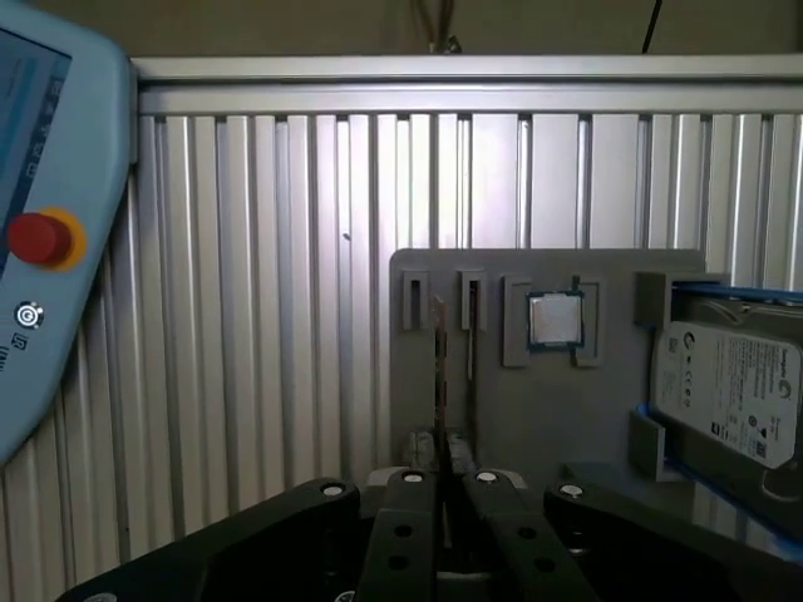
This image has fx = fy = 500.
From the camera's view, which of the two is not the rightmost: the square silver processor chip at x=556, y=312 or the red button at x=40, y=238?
the red button
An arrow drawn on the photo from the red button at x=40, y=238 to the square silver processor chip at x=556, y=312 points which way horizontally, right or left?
right
